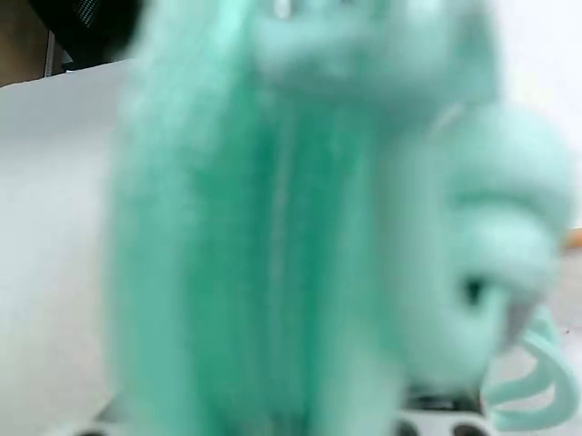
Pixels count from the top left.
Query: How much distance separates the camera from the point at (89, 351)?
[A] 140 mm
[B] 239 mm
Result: [B] 239 mm
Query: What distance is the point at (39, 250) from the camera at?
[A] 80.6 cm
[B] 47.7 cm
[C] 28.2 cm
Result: [C] 28.2 cm
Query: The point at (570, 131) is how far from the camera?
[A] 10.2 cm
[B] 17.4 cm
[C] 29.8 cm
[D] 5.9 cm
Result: [C] 29.8 cm
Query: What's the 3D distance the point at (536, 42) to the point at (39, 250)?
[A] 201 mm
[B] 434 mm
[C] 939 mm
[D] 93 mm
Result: [B] 434 mm
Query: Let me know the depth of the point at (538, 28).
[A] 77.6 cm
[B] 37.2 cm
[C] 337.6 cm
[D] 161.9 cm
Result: [B] 37.2 cm
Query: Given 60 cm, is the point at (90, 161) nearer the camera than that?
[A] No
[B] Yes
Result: [B] Yes
